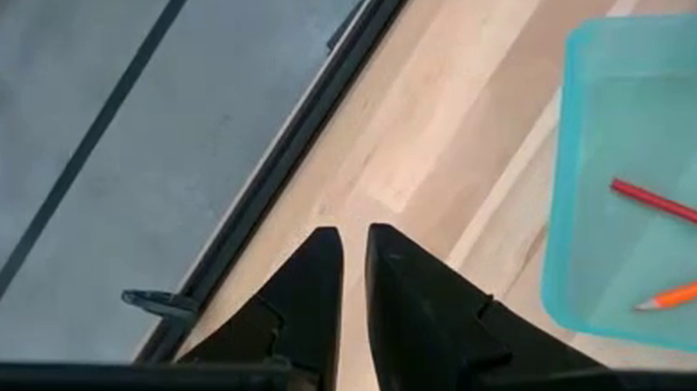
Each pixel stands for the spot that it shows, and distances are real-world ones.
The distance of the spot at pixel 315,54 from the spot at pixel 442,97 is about 115.3 cm.
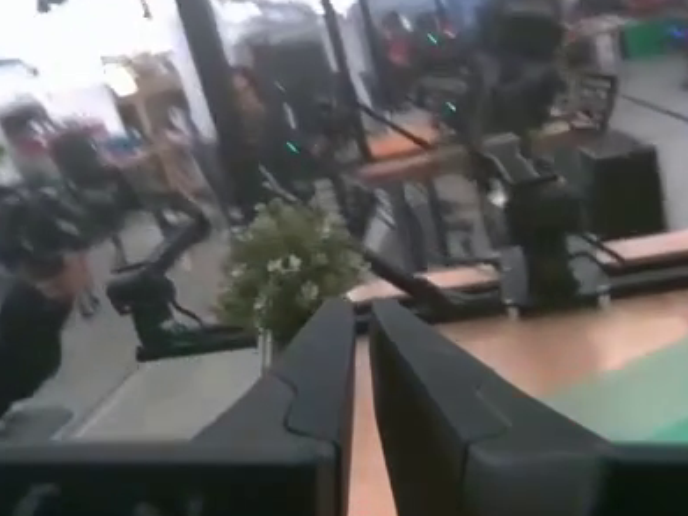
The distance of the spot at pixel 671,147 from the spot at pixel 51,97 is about 394.0 cm.
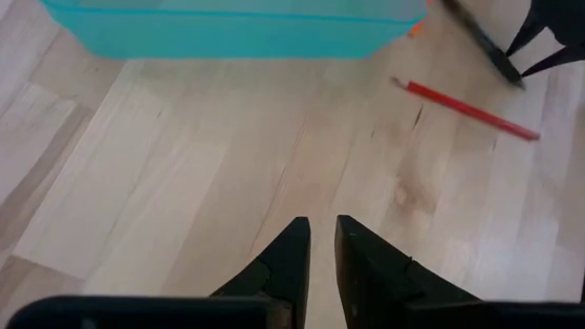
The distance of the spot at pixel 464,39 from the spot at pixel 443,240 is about 21.0 cm.
